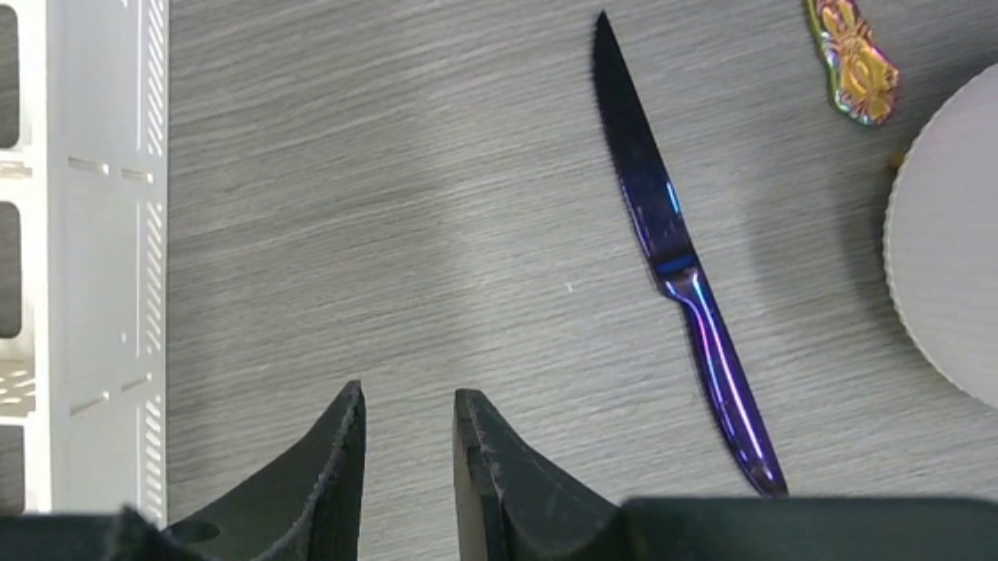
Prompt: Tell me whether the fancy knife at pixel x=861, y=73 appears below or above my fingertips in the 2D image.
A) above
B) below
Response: A

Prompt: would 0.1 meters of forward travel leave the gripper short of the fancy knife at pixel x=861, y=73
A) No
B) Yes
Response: B

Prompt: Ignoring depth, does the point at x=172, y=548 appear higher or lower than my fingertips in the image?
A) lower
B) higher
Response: A

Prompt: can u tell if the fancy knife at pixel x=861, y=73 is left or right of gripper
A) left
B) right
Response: B

